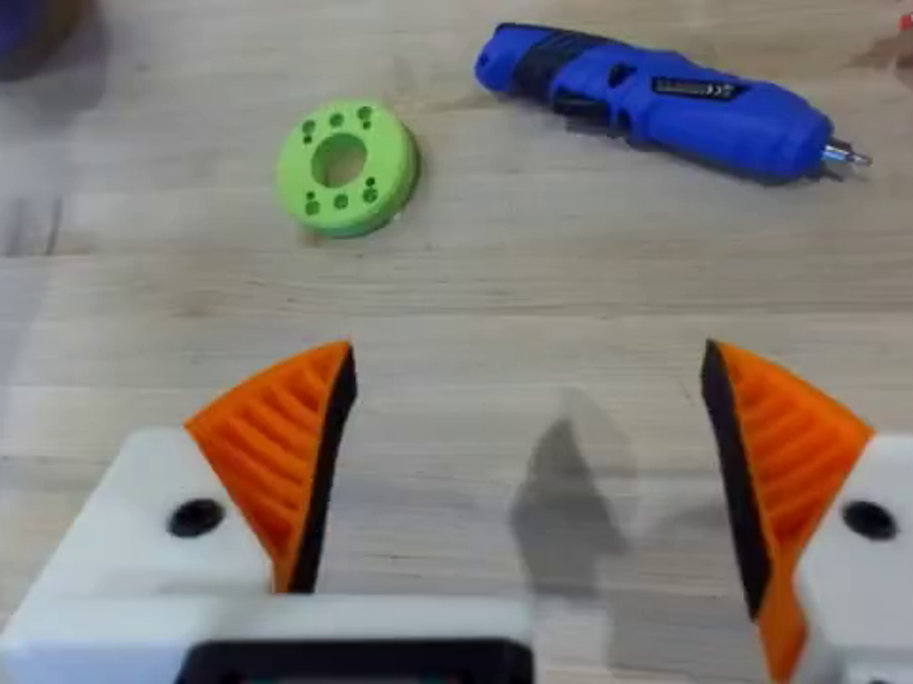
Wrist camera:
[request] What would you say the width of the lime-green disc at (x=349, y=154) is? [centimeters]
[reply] Best guess: 8.7 centimeters.
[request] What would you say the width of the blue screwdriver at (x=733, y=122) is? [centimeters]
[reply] Best guess: 4.7 centimeters.
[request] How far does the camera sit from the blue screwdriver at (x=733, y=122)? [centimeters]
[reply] 36.3 centimeters from the camera.
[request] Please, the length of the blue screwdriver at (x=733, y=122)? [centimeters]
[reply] 22.5 centimeters, roughly.
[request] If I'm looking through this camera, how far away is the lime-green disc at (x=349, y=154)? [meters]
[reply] Maybe 0.450 meters.
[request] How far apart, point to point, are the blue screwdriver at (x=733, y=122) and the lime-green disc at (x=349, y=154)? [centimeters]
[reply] My estimate is 23.9 centimeters.
